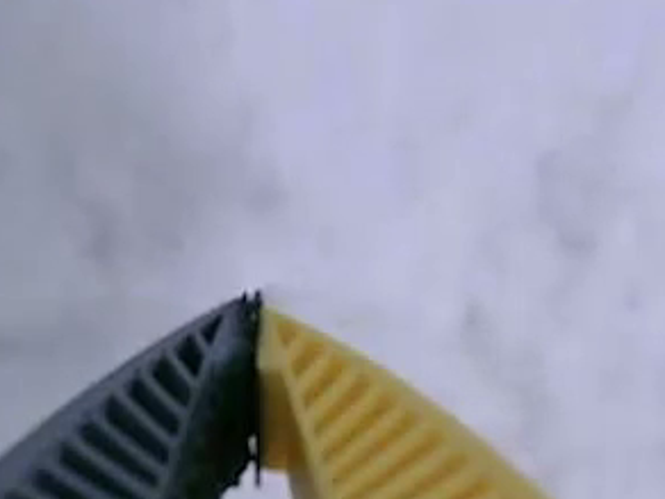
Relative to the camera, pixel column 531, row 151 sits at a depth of 145 mm.
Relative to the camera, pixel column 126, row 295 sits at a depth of 144 mm.
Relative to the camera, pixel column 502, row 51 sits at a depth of 143 mm.
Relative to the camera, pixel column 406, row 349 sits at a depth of 148 mm.
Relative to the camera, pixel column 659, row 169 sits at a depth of 147 mm.
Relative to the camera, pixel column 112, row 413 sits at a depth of 109 mm.
